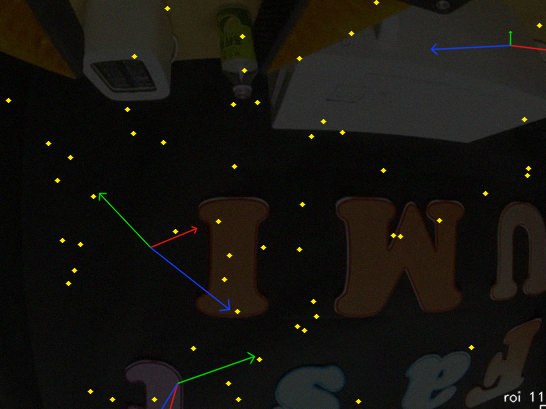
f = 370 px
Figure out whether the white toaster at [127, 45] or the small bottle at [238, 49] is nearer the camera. the white toaster
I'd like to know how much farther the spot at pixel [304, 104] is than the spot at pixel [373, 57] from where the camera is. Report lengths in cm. 15 cm
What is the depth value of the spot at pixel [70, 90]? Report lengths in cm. 80 cm
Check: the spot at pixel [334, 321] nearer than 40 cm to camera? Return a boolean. false
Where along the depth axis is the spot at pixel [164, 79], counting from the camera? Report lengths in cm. 55 cm
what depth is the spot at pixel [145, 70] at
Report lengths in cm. 51 cm
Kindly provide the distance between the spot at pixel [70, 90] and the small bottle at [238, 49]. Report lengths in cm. 55 cm
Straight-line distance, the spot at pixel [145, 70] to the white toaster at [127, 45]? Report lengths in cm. 8 cm
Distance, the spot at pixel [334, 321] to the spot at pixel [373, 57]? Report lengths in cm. 70 cm
